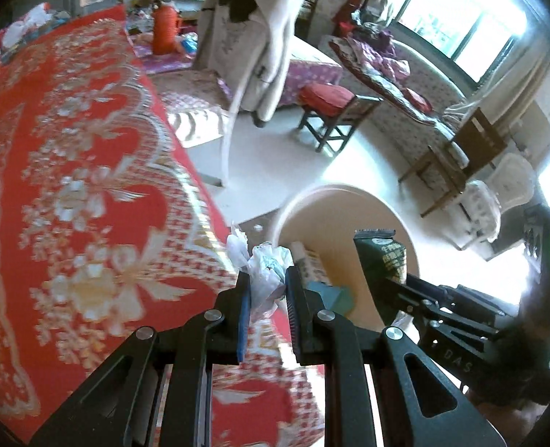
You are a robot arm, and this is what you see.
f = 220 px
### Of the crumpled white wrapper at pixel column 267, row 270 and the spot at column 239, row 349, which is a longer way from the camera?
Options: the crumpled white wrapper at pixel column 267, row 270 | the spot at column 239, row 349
the crumpled white wrapper at pixel column 267, row 270

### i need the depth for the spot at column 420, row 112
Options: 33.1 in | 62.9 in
62.9 in

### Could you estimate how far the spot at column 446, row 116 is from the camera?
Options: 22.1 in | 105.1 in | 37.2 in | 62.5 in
62.5 in

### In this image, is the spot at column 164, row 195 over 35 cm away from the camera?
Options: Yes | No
No

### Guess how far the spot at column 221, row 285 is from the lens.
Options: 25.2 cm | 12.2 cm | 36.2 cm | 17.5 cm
17.5 cm

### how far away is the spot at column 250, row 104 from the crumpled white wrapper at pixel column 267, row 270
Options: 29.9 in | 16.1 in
29.9 in

